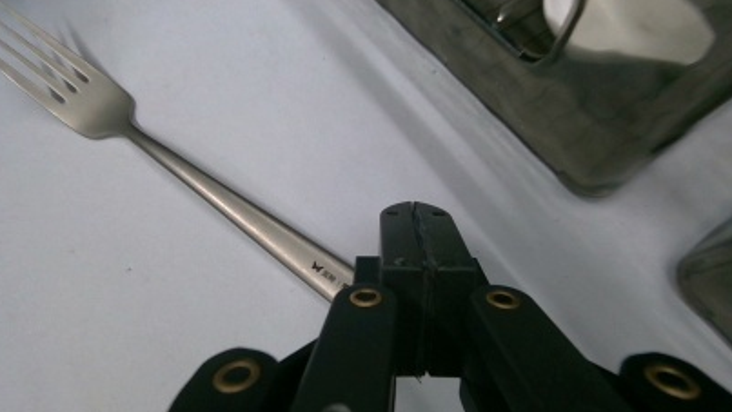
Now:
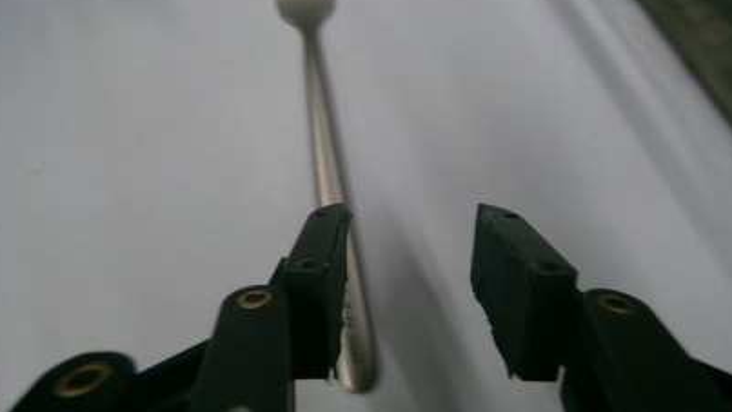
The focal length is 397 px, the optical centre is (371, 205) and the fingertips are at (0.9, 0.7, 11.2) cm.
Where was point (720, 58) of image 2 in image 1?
[515, 95]
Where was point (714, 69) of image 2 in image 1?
[512, 106]
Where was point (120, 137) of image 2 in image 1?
out of view
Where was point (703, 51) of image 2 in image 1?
[499, 90]
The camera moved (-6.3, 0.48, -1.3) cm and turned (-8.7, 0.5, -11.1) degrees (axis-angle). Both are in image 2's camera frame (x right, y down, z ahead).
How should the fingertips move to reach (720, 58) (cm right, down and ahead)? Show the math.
Same point in image 1: (515, 95)
Lens distortion: small
With the camera's turn undone = (515, 95) rotated by (8.7, -0.5, 11.1) degrees = (544, 59)
Shift in x = 544 − 720 = -176 px
Pixels from centre = 544 − 371 = 173 px
Depth = (focal length × move right − pixels from centre × move ahead) ÷ shift = (397 × (-6.3) − 173 × (-1.3)) ÷ (-176) = (-2501.1 − (-224.9)) ÷ (-176) = -2276.2 ÷ (-176) = 12.9 cm
Right of the camera = (x − centre x) × depth ÷ focal length = (720 − 371) × 12.9 ÷ 397 = 11.3 cm
Down from the camera = (y − centre y) × depth ÷ focal length = (58 − 205) × 12.9 ÷ 397 = -4.8 cm
From the fingertips = (right, down, depth) − fingertips = (11.3, -4.8, 12.9) − (0.9, 0.7, 11.2) = (10.4, -5.5, 1.7) cm
Would closing now pinch that exact spot? no
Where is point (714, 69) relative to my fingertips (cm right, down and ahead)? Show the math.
Same point in image 1: (512, 106)
Lens distortion: small
With the camera's turn undone = (512, 106) rotated by (8.7, -0.5, 11.1) degrees = (538, 70)
Shift in x = 538 − 714 = -176 px
Pixels from centre = 538 − 371 = 167 px
Depth = (focal length × move right − pixels from centre × move ahead) ÷ shift = (397 × (-6.3) − 167 × (-1.3)) ÷ (-176) = (-2501.1 − (-217.1)) ÷ (-176) = -2284 ÷ (-176) = 13.0 cm
Right of the camera ≈ 11.4 cm
Down from the camera ≈ -4.5 cm
From the fingertips = (right, down, depth) − fingertips = (11.4, -4.5, 13.0) − (0.9, 0.7, 11.2) = (10.5, -5.2, 1.8) cm
Would closing now pinch that exact spot? no
